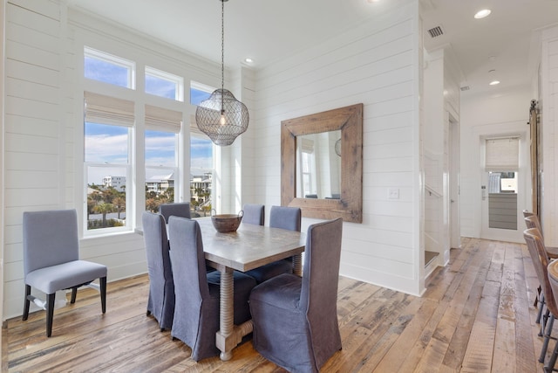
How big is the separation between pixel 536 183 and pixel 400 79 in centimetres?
300

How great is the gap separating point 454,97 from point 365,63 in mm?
2392

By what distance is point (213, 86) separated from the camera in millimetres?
4668

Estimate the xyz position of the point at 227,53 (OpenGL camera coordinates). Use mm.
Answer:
(-795, 2067, -4297)

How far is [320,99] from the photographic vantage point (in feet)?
13.2

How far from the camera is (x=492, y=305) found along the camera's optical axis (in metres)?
2.88

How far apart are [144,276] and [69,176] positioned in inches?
61.5

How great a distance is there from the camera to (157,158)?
4.04 meters

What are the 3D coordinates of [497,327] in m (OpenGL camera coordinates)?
(1.95, -1.25, -2.46)

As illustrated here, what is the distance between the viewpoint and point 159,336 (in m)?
2.34

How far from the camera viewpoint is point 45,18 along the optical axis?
2814 millimetres

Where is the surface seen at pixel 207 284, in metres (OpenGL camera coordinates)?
(-0.55, -0.76, -2.15)

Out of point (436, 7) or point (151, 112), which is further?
point (151, 112)

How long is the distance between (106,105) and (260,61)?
7.88ft

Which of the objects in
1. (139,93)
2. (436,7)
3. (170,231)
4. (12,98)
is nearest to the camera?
(170,231)

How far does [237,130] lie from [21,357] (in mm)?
2551

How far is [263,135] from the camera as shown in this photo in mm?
4879

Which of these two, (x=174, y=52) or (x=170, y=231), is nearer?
(x=170, y=231)

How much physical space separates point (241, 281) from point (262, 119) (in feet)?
10.7

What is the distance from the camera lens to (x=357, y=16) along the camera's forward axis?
3.36 m

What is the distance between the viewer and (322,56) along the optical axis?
3980 mm

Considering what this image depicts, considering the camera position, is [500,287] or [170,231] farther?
[500,287]

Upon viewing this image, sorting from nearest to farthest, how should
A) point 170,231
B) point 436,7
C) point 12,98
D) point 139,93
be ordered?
point 170,231, point 12,98, point 436,7, point 139,93
